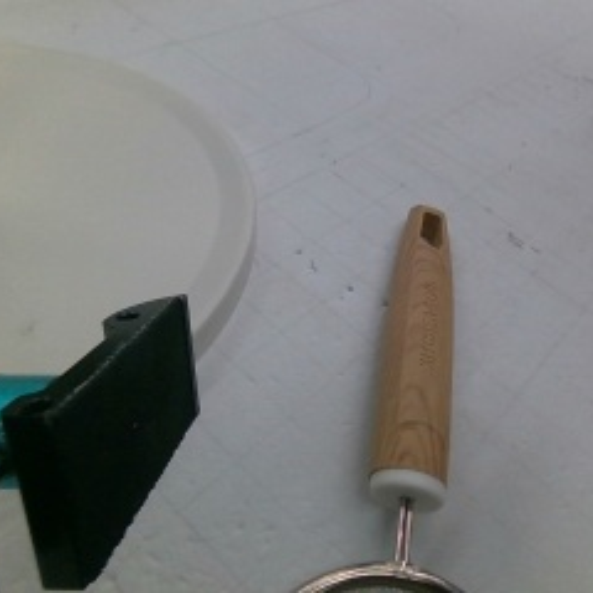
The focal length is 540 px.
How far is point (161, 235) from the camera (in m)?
0.183
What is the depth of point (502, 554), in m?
0.146
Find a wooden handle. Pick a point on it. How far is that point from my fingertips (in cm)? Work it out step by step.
Where the fingertips would meet: pixel (416, 331), depth ≈ 11.4 cm
Wooden handle: pixel (423, 349), depth ≈ 16.3 cm
Forward = object depth - fingertip depth = 16.3 - 11.4 = 4.9 cm
Right of the fingertips ≈ 0.6 cm
Down from the fingertips ≈ 0.9 cm
Total distance = √(forward² + right² + down²) = √(4.9² + 0.6² + 0.9²) = 5.0 cm
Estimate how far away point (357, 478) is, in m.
0.152
